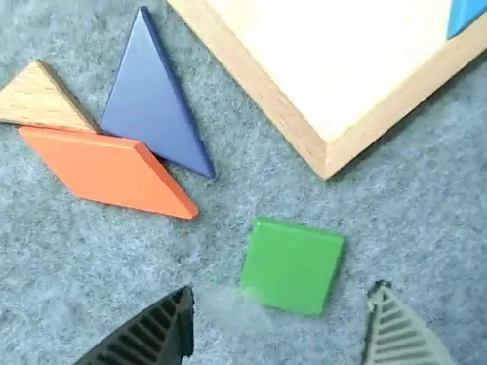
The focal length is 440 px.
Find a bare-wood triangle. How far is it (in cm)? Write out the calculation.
Location: (40, 98)
Edges: (37, 125), (44, 62)
Span in the image = √((44 − 37)² + (125 − 62)²) = 63 px
Actual span ≈ 2.3 cm
Depth = focal length × actual span ÷ span in the image = 440 × 2.3 ÷ 63 = 16.1 cm
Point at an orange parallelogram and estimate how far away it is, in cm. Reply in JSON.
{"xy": [108, 171], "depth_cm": 16.3}
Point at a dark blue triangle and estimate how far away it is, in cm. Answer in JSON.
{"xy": [153, 98], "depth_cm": 16.0}
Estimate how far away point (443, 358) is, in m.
0.091
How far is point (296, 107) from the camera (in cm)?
16.1
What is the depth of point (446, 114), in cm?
16.0
